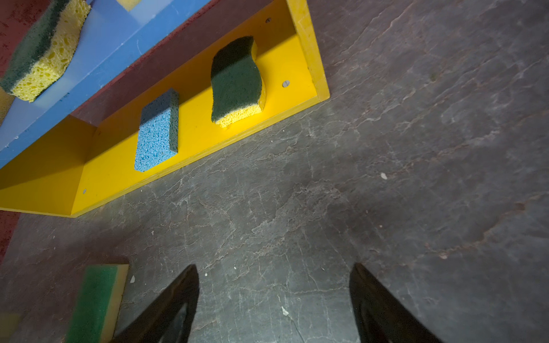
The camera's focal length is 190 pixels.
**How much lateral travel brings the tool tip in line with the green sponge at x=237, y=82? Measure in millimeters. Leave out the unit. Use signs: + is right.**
-43

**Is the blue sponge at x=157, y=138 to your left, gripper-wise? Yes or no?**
Yes.

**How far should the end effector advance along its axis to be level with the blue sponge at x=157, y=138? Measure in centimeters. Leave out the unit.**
21.7

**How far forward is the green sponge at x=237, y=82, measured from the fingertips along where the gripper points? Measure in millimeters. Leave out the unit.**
190

